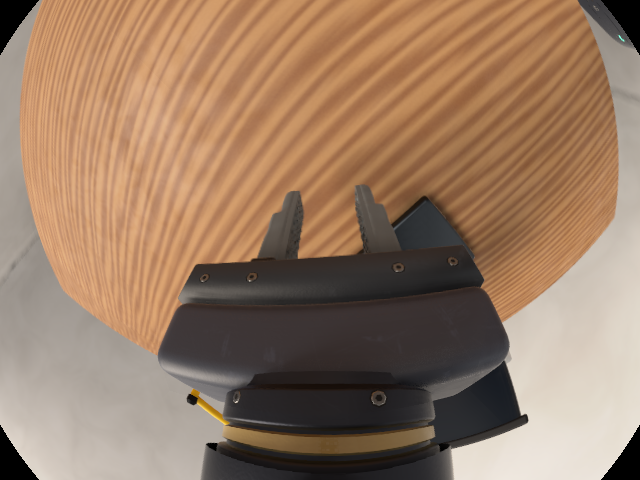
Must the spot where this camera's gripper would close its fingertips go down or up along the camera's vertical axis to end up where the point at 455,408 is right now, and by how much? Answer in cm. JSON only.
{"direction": "down", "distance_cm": 16.4}

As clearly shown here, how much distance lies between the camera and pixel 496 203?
0.20 metres

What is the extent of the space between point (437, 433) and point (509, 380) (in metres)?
0.07

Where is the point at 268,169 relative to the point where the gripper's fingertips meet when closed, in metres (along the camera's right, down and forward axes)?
(-0.054, -0.036, 0.036)

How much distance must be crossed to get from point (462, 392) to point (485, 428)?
1.54 inches

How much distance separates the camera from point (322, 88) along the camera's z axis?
0.15 meters

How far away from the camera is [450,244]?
9.09 inches

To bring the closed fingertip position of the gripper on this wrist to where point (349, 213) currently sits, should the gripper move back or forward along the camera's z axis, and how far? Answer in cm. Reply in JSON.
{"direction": "forward", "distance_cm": 6.4}

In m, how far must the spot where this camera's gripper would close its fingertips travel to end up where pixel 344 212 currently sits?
0.07

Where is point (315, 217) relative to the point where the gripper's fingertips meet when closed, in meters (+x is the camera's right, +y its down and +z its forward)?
(-0.011, 0.006, 0.068)

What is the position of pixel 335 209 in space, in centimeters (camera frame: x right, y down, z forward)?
(1.6, -3.1, 22.2)

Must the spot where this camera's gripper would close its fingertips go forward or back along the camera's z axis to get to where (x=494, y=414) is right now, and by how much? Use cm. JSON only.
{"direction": "back", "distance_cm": 7.2}

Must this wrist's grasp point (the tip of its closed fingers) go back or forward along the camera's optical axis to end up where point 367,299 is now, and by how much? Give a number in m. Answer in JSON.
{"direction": "back", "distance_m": 0.097}

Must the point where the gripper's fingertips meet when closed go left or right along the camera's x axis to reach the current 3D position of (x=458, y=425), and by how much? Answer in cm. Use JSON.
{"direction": "right", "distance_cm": 10.1}

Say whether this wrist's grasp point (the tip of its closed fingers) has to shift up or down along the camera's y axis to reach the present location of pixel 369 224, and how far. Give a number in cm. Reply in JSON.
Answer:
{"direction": "down", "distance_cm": 2.2}

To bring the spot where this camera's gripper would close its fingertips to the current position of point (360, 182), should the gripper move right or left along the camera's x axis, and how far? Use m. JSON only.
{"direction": "right", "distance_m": 0.032}

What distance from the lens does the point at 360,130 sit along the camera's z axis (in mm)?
172

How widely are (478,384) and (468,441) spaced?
48mm

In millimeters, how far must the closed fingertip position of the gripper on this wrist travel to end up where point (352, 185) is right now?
55

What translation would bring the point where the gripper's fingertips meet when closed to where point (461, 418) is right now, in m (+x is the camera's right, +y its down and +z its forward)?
(0.103, 0.168, -0.053)
